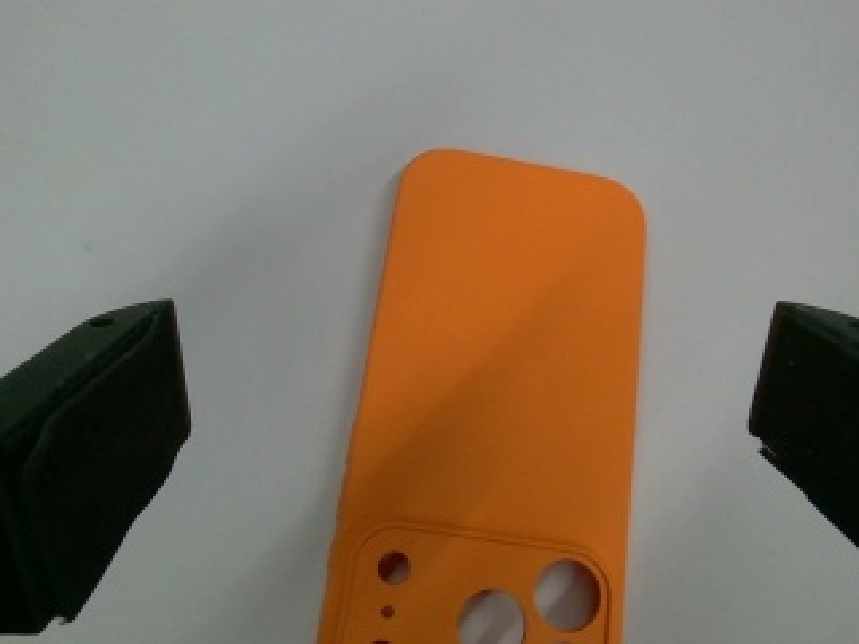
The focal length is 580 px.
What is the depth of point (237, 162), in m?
0.179
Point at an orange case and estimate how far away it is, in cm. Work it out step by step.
Position in the image: (484, 489)
Endpoints: (473, 593), (501, 159)
Span in the image = sqrt((501 - 473)^2 + (593 - 159)^2) = 435 px
Real span ≈ 12.1 cm
Distance = focal length * real span / span in the image = 580 * 12.1 / 435 = 16.1 cm
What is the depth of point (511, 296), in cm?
16.5
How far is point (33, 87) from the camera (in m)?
0.179
